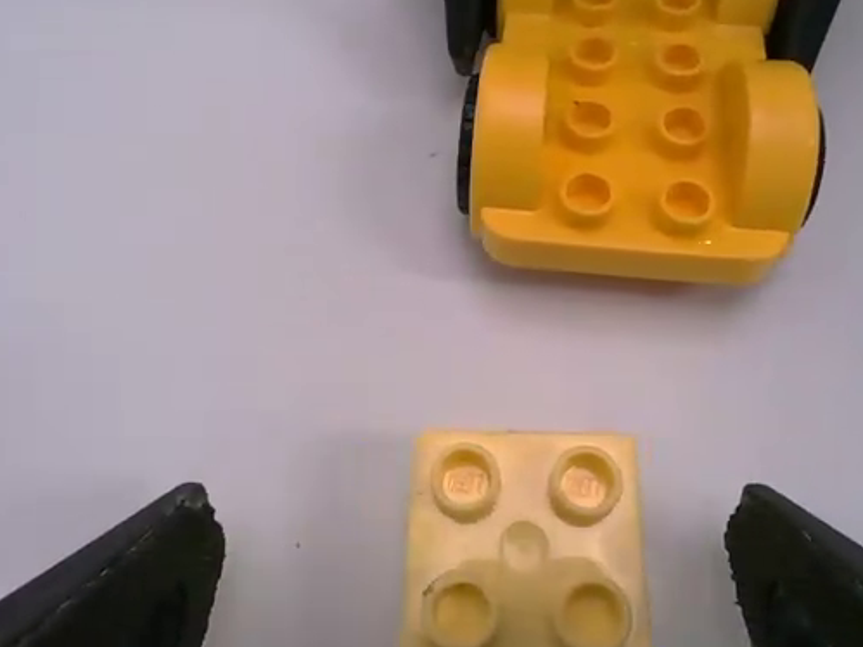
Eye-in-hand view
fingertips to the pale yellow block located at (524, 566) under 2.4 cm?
Yep
